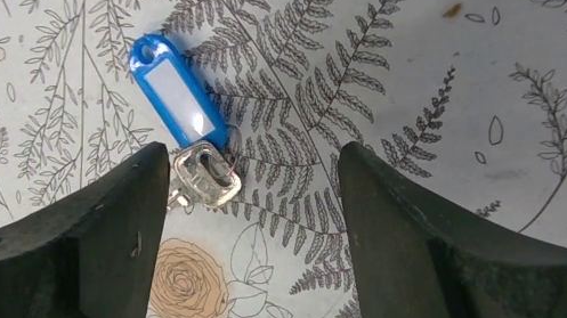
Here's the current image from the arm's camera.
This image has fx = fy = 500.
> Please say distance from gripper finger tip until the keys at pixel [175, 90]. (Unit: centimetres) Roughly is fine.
4
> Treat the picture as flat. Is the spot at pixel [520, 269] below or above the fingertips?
below
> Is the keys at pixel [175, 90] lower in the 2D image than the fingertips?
no
